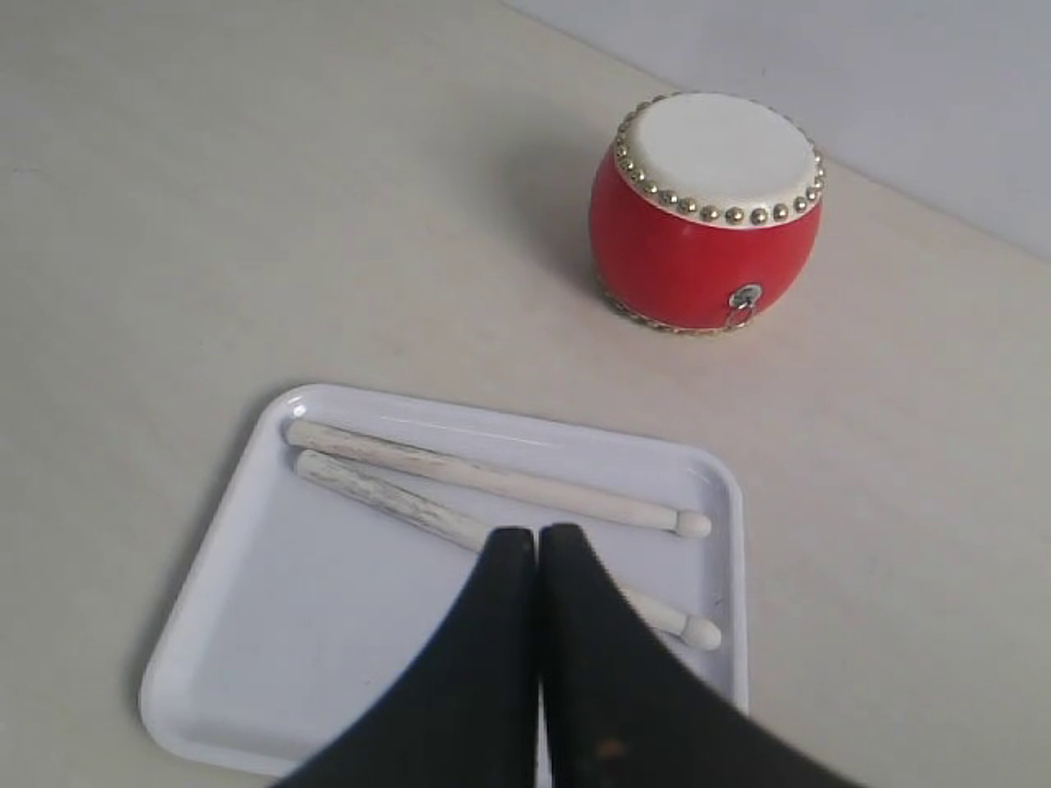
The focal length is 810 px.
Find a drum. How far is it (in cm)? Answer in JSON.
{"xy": [710, 181], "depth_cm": 44.5}
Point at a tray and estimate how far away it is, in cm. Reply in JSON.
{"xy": [312, 595], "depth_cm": 38.9}
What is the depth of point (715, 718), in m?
0.070
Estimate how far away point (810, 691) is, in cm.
37.7
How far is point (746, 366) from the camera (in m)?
0.498
